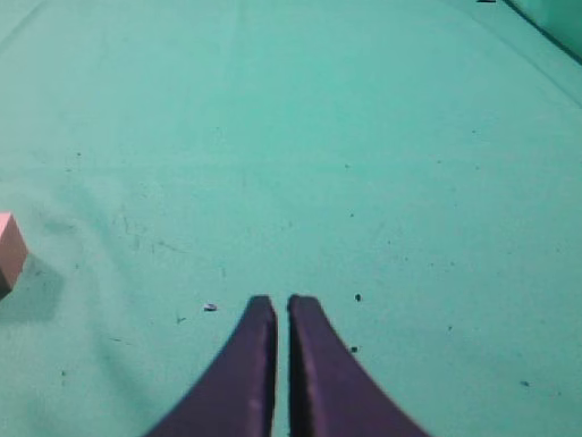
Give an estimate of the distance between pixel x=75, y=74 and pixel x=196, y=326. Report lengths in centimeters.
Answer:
33 centimeters
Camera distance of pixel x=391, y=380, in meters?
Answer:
0.26 meters
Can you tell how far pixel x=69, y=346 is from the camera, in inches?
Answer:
11 inches
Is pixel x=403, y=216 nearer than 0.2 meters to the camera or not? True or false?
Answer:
False
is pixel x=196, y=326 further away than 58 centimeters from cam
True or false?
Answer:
False
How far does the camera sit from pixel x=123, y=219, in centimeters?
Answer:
35 centimeters
